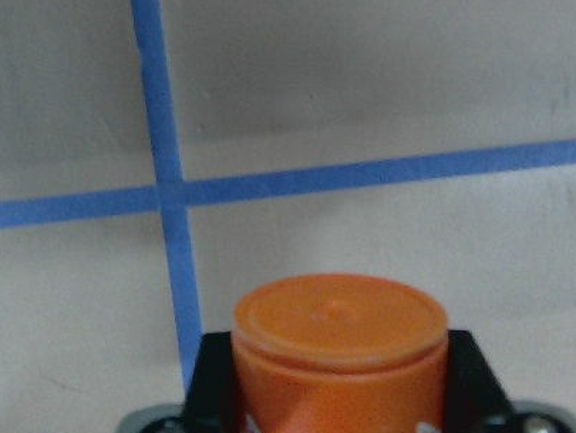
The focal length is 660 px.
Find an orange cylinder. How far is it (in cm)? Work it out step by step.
Position in the image: (339, 352)
Endpoints: (236, 369), (444, 369)
Span in pixels = 444 - 236 = 208 px
Real span ≈ 4.2 cm
Distance = focal length * real span / span in pixels = 660 * 4.2 / 208 = 13.3 cm
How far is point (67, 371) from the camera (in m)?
0.251
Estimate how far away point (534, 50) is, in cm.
25.1
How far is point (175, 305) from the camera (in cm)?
25.1
